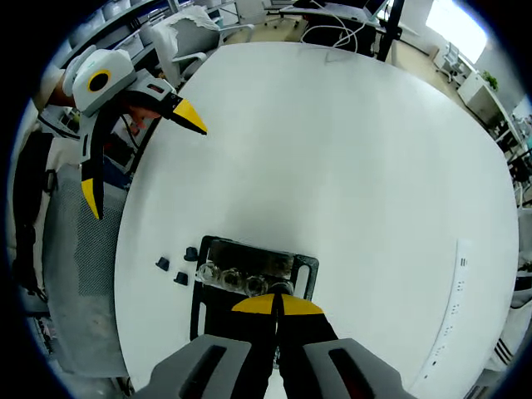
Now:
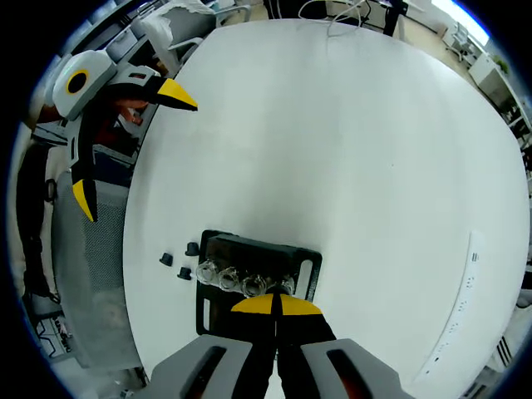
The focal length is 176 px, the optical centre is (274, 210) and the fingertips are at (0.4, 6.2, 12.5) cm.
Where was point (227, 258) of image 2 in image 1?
[228, 260]
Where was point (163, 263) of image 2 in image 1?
[159, 267]
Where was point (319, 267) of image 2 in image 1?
[316, 271]
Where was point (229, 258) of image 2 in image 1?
[231, 260]
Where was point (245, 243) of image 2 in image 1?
[247, 246]
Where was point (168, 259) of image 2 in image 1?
[164, 264]
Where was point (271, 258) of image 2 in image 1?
[272, 258]
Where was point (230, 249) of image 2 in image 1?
[233, 251]
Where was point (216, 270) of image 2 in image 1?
[218, 271]
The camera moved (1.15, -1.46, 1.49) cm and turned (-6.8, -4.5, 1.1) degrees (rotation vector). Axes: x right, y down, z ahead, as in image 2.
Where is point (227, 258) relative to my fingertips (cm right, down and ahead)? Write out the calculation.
In image 1: (228, 260)
Lens distortion: small
With the camera's turn undone = (228, 260) rotated by (6.8, 4.5, -1.1) degrees = (244, 238)
Disparity in y = 238 - 258 = -20 px
Pixels from centre = 238 - 210 = 28 px
Depth = (focal length * move down - pixels from centre * move ahead) / disparity = (176 * (-1.46) - 28 * 1.49) / (-20) = (-256.96 - 41.72) / (-20) = -298.68 / (-20) = 14.9 cm
Right of the camera ≈ -4.2 cm
Down from the camera ≈ 4.2 cm
Offset = (right, down, depth) - fingertips = (-4.2, 4.2, 14.9) - (0.4, 6.2, 12.5) = (-4.6, -2.0, 2.4) cm
Between the fingers? no
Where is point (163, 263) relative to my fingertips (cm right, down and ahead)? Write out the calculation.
In image 1: (159, 267)
Lens distortion: large, but it has little effect on this depth
With the camera's turn undone = (159, 267) rotated by (6.8, 4.5, -1.1) degrees = (182, 245)
Disparity in x = 182 - 163 = 19 px
Pixels from centre = 182 - 274 = -92 px
Depth = (focal length * move right - pixels from centre * move ahead) / disparity = (176 * 1.15 - (-92) * 1.49) / 19 = (202.4 - (-137.08)) / 19 = 339.48 / 19 = 17.9 cm
Right of the camera ≈ -13.7 cm
Down from the camera ≈ 6.5 cm
Offset = (right, down, depth) - fingertips = (-13.7, 6.5, 17.9) - (0.4, 6.2, 12.5) = (-14.1, 0.3, 5.4) cm
Between the fingers? no
